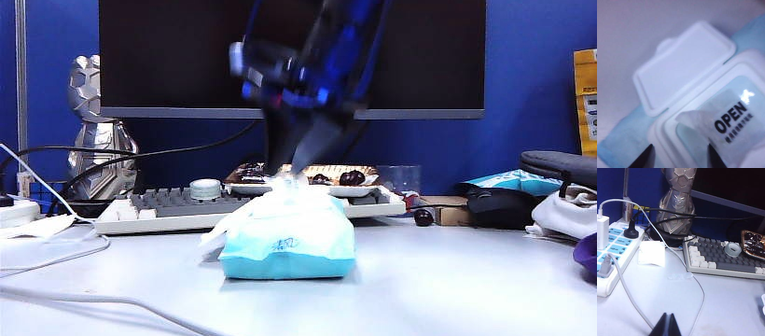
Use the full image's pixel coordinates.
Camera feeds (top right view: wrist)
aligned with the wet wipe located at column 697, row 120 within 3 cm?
yes
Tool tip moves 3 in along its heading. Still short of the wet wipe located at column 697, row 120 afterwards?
no
